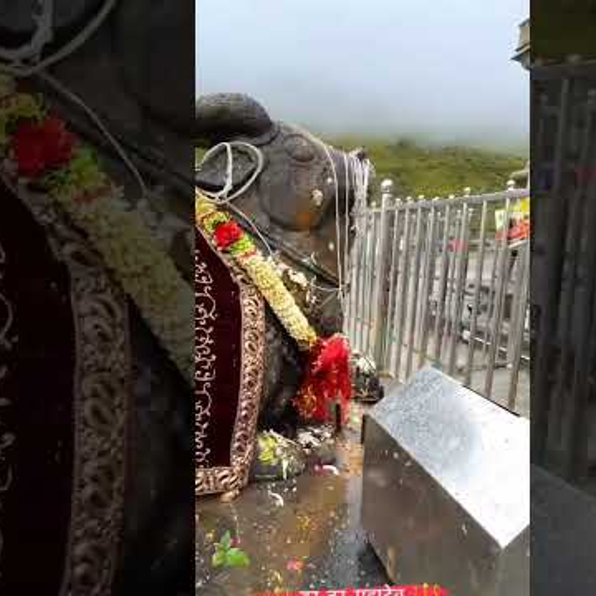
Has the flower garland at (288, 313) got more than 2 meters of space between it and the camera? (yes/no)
yes
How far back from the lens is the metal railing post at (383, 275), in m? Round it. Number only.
4.94
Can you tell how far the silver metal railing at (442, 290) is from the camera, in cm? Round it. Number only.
419
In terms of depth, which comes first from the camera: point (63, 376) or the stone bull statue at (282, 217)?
point (63, 376)
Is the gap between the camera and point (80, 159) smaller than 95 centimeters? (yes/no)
no
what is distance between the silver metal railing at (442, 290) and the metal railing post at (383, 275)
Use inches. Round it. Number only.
32
